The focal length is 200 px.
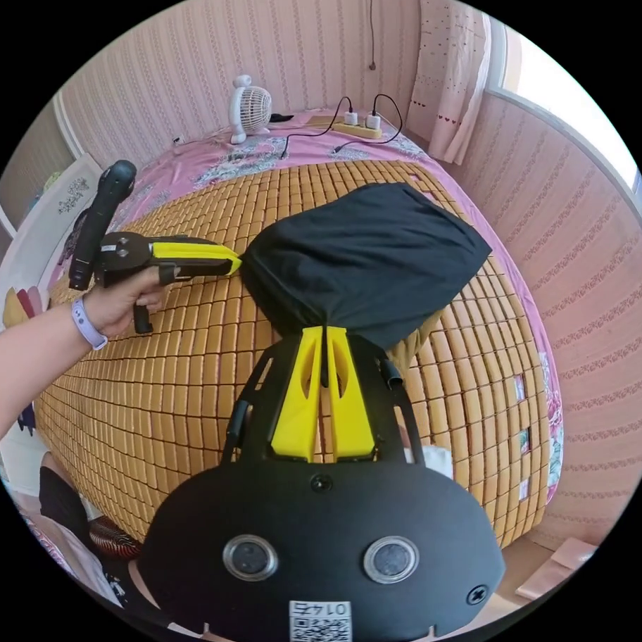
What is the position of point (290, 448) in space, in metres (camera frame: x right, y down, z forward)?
(-0.010, 0.042, 0.057)

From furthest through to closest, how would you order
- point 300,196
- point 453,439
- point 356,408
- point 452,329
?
point 300,196
point 452,329
point 453,439
point 356,408

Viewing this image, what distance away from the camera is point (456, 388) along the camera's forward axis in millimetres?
226

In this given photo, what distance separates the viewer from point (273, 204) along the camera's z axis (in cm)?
40.3

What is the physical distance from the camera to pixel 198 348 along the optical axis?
0.940ft

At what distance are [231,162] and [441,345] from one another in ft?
2.764

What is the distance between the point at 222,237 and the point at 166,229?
0.797 feet

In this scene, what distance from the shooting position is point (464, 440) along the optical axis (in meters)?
0.195

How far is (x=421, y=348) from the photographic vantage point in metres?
0.252

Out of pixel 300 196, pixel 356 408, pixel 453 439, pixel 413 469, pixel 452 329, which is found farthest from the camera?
pixel 300 196

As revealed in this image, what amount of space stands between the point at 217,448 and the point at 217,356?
13.9 centimetres

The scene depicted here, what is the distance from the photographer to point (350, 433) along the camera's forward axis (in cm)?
6.0

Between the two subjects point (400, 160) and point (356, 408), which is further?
point (400, 160)

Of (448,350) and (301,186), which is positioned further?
(301,186)

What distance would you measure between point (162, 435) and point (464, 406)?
481 mm

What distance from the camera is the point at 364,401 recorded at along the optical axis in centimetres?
7.2

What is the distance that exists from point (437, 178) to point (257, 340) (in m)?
0.667

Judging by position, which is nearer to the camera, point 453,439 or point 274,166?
point 453,439

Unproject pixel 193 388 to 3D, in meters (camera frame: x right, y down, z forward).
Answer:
(-0.203, 0.104, 0.263)

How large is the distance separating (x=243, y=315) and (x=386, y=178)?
493 mm

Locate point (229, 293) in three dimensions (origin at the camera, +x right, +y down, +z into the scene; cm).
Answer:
(-15.8, -4.9, 31.9)

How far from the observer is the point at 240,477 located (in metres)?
0.042

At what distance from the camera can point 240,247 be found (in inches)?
13.98
